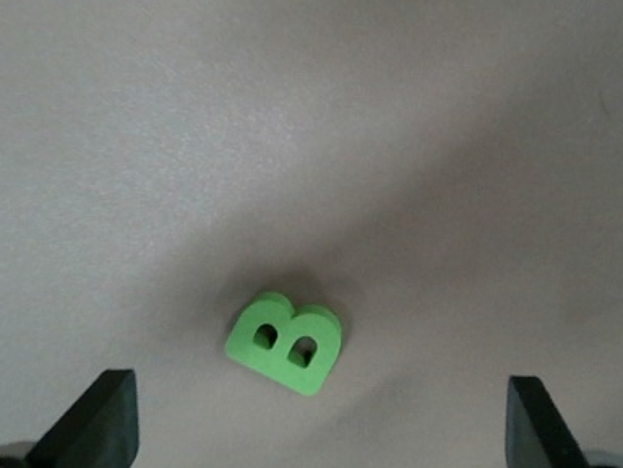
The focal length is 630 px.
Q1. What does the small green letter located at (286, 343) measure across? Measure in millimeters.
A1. About 31 mm.

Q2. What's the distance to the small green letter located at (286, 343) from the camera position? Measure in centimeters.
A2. About 18.6 cm.

